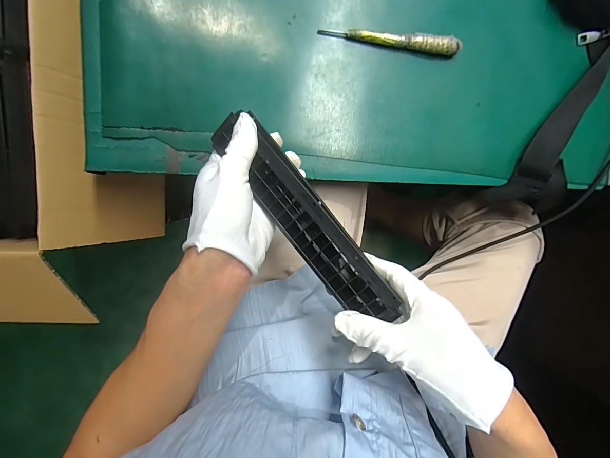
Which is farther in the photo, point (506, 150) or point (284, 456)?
point (506, 150)

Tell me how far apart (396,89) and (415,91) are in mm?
23

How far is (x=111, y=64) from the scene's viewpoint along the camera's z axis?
1.112 feet

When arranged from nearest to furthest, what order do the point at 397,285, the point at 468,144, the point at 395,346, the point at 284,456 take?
the point at 284,456 < the point at 395,346 < the point at 397,285 < the point at 468,144

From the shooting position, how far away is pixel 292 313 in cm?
38.3

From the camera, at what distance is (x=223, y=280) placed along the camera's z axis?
0.777ft

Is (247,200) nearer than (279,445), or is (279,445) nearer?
(279,445)

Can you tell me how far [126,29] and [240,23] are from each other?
0.120m

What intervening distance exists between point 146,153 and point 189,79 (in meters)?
0.094

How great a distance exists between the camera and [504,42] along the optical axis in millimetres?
375

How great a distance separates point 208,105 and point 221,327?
240 millimetres

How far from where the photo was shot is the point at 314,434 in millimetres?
199

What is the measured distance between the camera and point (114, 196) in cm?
48.9

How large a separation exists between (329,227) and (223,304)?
10.4 centimetres

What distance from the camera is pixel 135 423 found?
0.794 feet

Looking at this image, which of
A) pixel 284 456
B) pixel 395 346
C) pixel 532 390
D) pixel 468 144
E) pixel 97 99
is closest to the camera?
pixel 284 456

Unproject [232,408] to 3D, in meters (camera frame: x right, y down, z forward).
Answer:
(-0.049, 0.121, 0.214)

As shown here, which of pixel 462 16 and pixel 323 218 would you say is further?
pixel 462 16

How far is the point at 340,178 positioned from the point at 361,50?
0.144 meters

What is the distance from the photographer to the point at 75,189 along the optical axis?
1.431 feet

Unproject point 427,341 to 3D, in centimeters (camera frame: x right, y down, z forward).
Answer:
(8.6, 7.9, 22.5)

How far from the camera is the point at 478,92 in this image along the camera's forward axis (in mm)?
375

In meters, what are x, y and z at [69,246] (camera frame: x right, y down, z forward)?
(-0.322, 0.024, 0.436)
